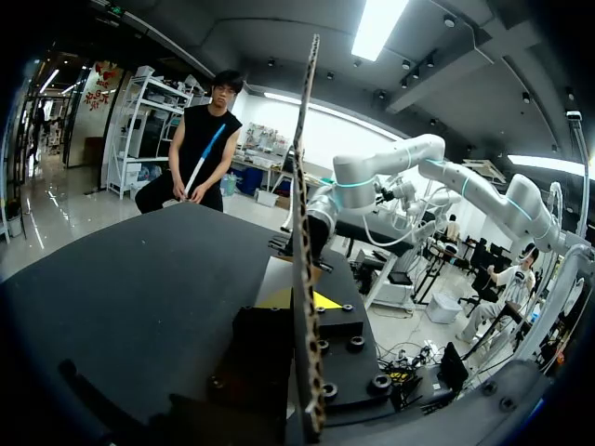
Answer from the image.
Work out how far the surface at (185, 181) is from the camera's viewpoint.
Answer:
1.17 metres
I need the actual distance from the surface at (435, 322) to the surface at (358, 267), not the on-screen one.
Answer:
1.18 metres
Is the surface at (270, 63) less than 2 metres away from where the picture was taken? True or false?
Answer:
false
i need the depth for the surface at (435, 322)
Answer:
1.57 metres
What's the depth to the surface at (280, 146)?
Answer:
4.76 metres
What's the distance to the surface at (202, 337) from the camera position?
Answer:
0.22 metres
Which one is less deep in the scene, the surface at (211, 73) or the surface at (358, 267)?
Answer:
the surface at (358, 267)
